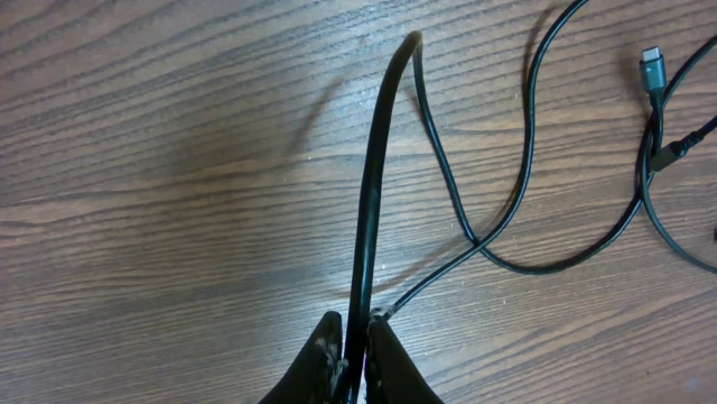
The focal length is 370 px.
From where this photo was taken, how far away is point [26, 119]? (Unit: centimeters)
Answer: 19.1 cm.
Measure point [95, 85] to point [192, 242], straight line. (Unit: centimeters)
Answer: 9.9 cm.
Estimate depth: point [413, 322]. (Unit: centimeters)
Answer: 26.0 cm.
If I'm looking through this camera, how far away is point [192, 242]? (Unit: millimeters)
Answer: 221 mm.
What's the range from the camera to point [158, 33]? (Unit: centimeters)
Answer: 19.0 cm.
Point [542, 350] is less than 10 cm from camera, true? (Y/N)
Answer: N.
